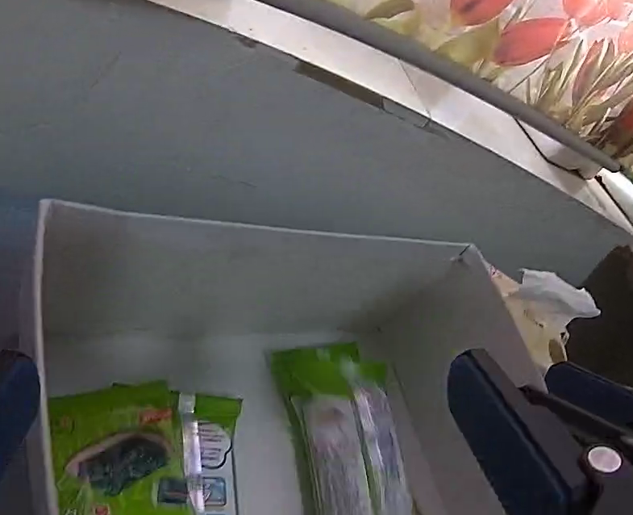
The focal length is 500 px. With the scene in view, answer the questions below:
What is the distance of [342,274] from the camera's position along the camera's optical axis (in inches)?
12.07

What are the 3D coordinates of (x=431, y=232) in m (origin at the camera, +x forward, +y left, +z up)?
(0.560, -0.132, 0.026)

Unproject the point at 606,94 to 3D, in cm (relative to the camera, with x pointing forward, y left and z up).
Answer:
(47.2, -33.6, 17.2)

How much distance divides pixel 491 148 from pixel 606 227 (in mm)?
300

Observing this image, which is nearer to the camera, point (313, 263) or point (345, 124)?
point (313, 263)

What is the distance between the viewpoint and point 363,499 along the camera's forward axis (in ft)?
0.902

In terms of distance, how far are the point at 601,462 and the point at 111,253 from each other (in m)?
0.209

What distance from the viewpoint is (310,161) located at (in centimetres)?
45.0

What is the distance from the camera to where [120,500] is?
0.666 feet

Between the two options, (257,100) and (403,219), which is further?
(403,219)

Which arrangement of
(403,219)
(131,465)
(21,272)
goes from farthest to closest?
(403,219) > (21,272) > (131,465)

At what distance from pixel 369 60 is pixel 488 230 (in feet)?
0.842

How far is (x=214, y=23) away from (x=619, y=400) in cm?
35.9

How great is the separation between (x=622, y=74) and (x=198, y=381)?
52.2 centimetres

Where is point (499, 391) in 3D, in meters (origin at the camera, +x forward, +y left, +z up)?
(0.097, -0.039, -0.028)

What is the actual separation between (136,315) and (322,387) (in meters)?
0.127

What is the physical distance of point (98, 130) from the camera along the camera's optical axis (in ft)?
1.243

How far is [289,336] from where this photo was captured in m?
0.354

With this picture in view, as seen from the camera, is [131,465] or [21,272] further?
[21,272]

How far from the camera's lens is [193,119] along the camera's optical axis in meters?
0.392

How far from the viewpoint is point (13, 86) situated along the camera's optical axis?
1.072 feet

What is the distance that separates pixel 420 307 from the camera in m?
0.382

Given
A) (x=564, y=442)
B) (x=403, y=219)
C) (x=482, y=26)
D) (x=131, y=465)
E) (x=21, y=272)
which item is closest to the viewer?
(x=564, y=442)
